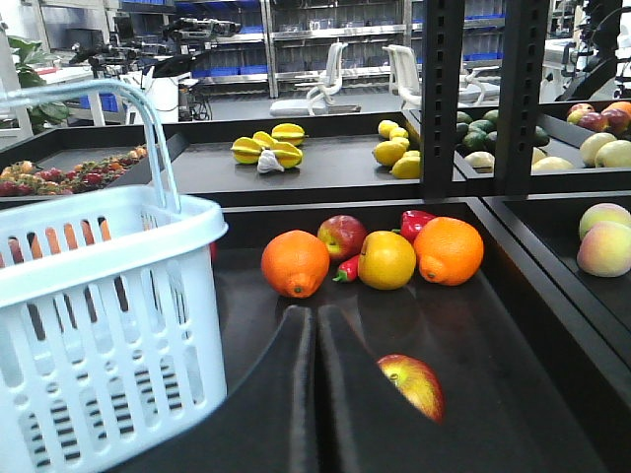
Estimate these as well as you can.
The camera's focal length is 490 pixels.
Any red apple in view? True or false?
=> True
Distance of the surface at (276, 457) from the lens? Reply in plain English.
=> Around 60 millimetres.
